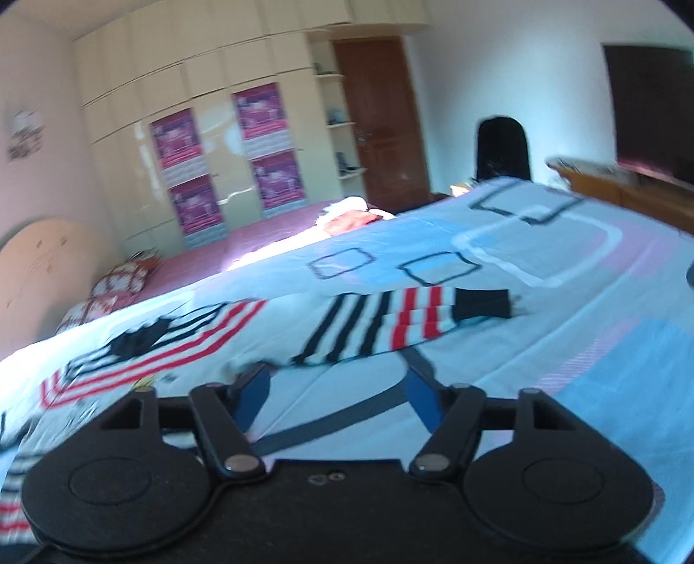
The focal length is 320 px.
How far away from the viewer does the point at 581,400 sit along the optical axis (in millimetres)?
227

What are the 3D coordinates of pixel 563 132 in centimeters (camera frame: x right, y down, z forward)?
(164.8, -120.4, 172.2)

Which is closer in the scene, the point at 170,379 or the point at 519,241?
the point at 170,379

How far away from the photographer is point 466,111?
104.21 inches

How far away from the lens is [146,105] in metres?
2.063

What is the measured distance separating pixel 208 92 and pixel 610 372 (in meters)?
3.027

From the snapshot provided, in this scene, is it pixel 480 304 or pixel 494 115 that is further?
pixel 494 115

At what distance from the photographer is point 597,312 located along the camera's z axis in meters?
0.306

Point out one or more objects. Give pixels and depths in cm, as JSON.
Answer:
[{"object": "black cuff", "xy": [482, 304], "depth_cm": 37.8}]

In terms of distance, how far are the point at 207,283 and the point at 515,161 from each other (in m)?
2.576

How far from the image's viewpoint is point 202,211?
2.643 m

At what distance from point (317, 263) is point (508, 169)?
2.417m

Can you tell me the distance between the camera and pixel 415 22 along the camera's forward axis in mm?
2341

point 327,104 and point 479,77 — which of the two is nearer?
point 479,77

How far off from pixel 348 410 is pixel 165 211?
2.854 meters

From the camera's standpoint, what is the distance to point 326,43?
262.9 cm

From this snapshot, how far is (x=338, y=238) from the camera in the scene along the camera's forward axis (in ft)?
2.477

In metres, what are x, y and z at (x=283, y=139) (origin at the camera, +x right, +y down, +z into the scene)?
(-0.494, -1.387, 2.596)
